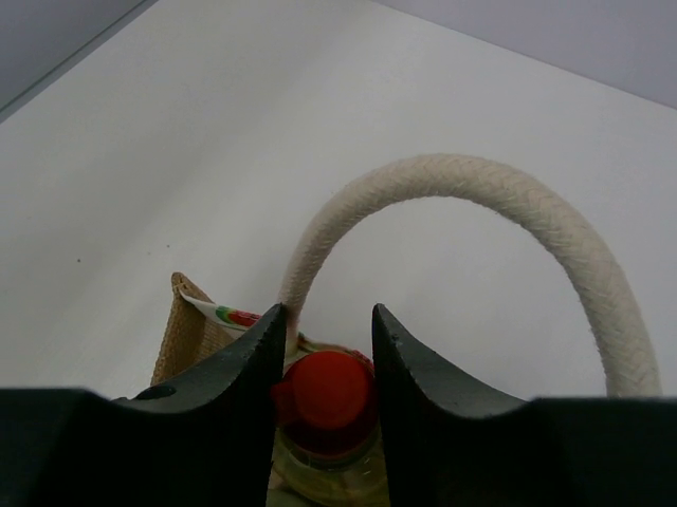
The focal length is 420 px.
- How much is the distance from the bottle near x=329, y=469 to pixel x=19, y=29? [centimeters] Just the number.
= 66.0
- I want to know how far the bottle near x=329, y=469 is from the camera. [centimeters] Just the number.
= 12.6
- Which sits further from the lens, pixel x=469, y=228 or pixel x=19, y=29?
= pixel x=19, y=29
